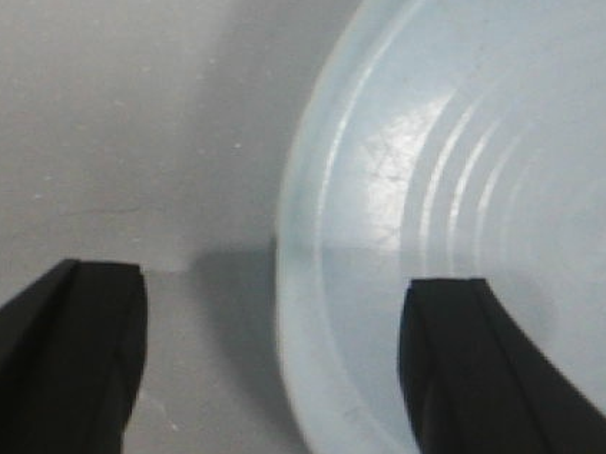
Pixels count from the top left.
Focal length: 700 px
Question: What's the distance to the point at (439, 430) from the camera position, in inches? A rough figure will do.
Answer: 4

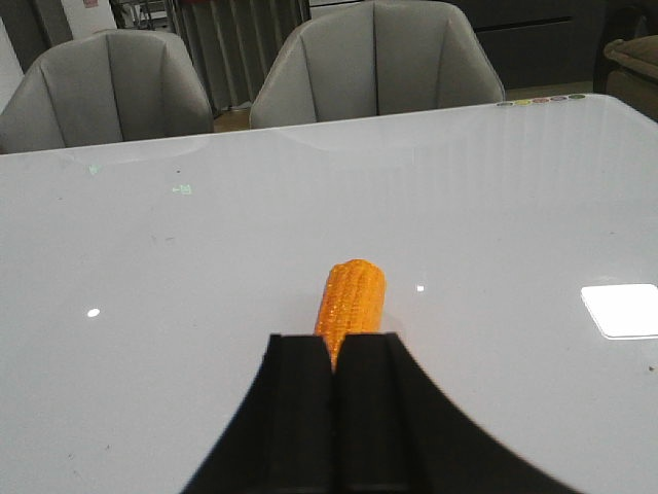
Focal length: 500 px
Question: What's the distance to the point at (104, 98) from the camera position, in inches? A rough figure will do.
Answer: 47

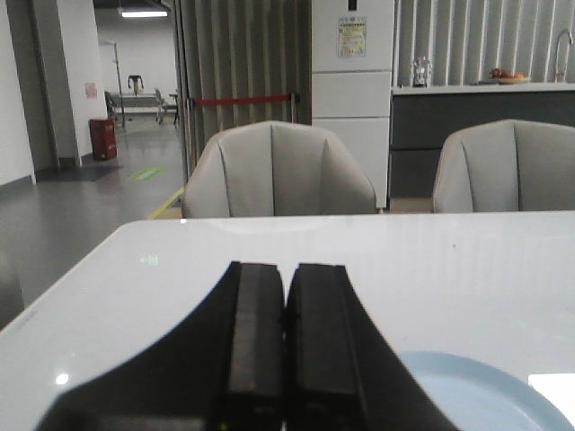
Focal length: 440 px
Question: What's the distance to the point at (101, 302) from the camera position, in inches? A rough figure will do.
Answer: 23

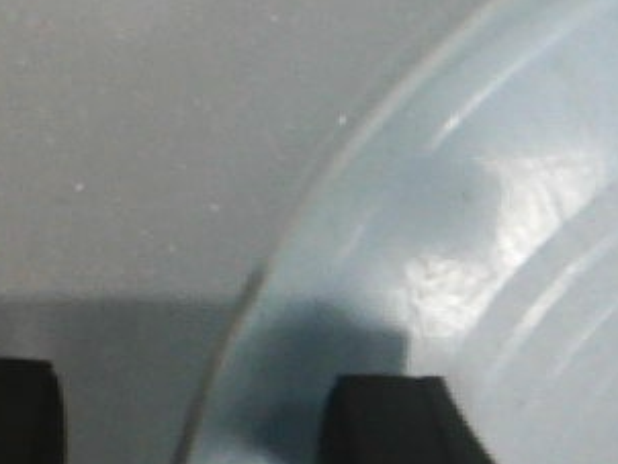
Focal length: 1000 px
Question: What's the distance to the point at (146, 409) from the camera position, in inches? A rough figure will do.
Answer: 5

